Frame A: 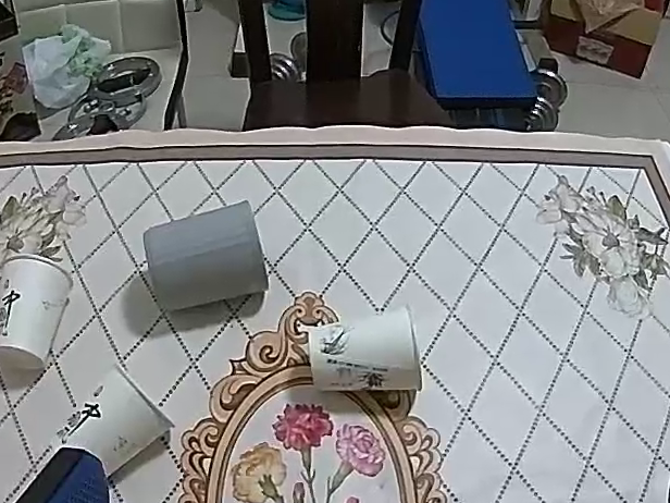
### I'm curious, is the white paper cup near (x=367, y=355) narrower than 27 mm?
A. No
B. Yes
A

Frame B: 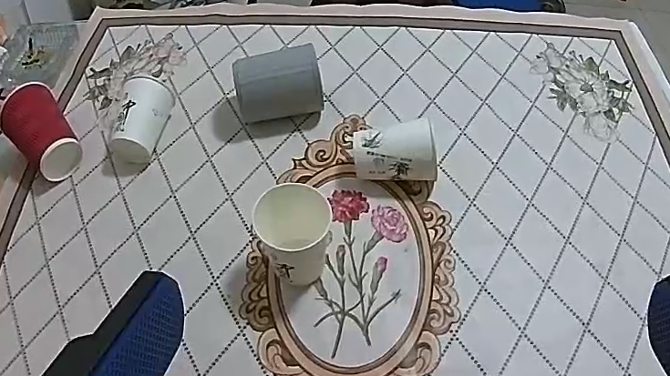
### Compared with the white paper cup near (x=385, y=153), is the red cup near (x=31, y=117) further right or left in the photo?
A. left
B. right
A

